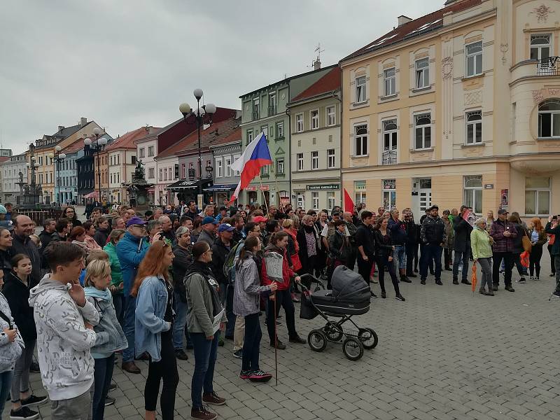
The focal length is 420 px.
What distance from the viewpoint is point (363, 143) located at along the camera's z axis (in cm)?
2983

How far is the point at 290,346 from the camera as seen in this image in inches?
270

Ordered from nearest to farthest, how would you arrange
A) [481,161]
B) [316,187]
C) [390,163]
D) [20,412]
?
[20,412] < [481,161] < [390,163] < [316,187]

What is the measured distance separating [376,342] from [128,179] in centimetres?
6331

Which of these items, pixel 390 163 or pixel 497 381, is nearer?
pixel 497 381

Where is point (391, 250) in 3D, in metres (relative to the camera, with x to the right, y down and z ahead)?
(2.70, 0.99, 10.23)

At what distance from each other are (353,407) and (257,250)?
7.29ft

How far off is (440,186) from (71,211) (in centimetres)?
2068

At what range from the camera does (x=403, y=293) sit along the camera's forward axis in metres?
10.4

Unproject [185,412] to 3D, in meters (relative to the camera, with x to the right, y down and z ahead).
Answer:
(-1.04, 2.23, 4.66)

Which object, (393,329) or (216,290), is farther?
(393,329)

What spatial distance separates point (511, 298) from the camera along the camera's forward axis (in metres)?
9.79

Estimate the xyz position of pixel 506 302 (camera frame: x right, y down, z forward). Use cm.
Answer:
(505, 205, 946)

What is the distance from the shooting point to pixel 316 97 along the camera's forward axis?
3266 centimetres

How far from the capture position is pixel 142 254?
19.3ft

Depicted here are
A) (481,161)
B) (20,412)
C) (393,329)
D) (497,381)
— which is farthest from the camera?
(481,161)

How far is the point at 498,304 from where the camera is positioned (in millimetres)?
9211

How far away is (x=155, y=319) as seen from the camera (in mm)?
3816

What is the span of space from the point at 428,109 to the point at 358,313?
2222 cm

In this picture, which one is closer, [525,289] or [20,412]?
[20,412]

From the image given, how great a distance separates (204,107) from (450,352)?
45.5 ft

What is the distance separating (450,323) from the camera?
791cm

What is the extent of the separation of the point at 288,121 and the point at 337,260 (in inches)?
1106
